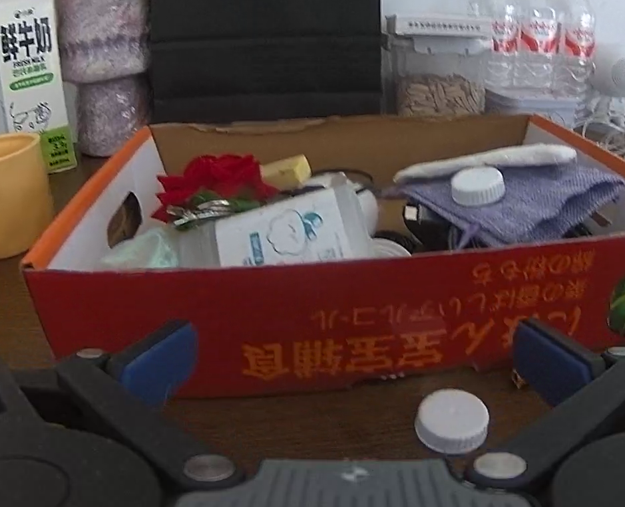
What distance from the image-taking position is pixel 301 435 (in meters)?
0.197

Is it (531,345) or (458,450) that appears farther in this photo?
(458,450)

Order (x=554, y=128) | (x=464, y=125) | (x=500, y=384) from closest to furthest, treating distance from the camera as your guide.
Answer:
(x=500, y=384) → (x=554, y=128) → (x=464, y=125)

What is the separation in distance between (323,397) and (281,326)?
45 millimetres

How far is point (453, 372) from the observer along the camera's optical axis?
222 mm

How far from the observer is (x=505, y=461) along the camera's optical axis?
2.42 inches

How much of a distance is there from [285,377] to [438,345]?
0.067 meters

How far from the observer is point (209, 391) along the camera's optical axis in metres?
0.211

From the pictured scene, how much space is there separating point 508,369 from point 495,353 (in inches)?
0.61

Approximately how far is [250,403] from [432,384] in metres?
0.082

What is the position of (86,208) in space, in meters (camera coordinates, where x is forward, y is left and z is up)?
(0.242, 0.119, 0.021)

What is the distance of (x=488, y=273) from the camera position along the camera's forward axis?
188 millimetres

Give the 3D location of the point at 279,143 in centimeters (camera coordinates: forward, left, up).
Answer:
(38.6, 2.6, 8.6)

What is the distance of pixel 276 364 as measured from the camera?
0.669 ft

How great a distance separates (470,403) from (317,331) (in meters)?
0.070

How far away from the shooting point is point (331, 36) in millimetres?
494

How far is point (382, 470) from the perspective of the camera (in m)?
0.061

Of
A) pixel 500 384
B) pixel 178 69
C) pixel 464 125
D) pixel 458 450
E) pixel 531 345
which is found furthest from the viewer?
pixel 178 69

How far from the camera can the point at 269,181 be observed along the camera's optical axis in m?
0.255

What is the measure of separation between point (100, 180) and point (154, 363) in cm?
18.6

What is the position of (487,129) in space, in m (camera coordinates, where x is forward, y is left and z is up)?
(0.393, -0.148, 0.103)

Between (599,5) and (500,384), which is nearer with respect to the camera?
(500,384)

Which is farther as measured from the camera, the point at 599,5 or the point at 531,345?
the point at 599,5
